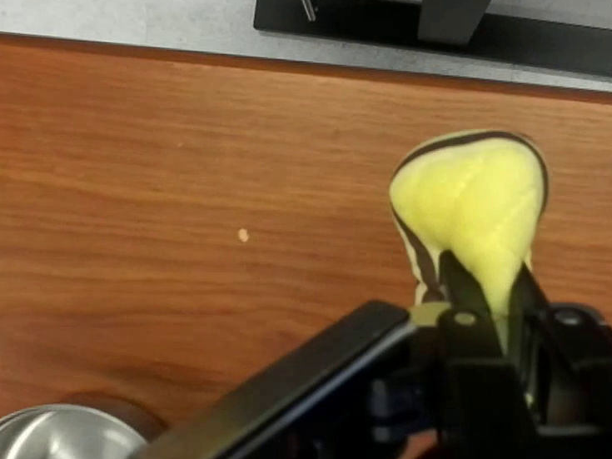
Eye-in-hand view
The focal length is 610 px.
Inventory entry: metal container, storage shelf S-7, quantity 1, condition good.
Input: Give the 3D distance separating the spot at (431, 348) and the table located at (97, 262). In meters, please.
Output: 0.194
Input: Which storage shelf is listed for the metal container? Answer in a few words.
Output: Shelf S-7
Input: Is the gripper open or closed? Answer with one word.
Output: Closed
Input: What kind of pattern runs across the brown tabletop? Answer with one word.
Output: Woodgrain
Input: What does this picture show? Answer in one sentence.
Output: A black gripper holds a soft yellow object with dark-striped edges above a wooden surface, with part of a shiny metal container at the lower left.
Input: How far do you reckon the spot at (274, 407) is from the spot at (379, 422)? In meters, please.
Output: 0.030
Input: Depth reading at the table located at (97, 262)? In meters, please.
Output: 0.279
